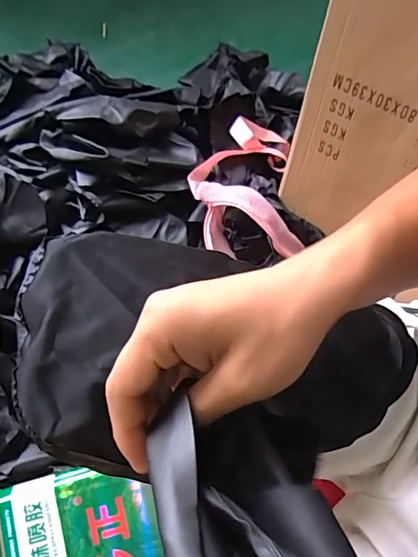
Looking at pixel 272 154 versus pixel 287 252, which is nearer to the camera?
pixel 287 252

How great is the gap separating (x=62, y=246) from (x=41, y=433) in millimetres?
149

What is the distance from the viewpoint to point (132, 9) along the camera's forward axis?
1361mm

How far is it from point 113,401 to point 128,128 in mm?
721

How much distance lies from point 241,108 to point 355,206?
323 mm

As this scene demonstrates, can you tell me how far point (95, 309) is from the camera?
36.2cm

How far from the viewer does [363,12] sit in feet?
2.149

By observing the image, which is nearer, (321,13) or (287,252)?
(287,252)

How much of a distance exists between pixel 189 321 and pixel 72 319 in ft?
0.571

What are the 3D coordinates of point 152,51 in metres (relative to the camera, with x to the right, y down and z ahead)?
(-0.145, -0.573, 1.341)

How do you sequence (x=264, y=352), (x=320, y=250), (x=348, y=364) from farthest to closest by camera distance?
(x=348, y=364) > (x=320, y=250) > (x=264, y=352)

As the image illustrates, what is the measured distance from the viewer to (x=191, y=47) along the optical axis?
135.7 cm

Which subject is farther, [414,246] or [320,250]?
[414,246]

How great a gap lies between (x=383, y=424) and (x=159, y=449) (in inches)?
10.60

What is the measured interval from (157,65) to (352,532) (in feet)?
4.056

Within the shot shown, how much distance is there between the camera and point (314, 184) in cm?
85.1

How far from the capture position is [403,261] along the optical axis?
0.295 meters

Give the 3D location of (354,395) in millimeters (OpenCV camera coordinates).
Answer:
(127, 103, 383)

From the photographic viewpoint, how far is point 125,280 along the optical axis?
1.229 ft

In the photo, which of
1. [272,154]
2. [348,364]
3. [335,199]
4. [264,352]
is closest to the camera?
[264,352]

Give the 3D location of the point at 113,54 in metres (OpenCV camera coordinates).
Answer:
(-0.246, -0.560, 1.331)

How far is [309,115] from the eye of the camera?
78.0 centimetres

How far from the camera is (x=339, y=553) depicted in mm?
174
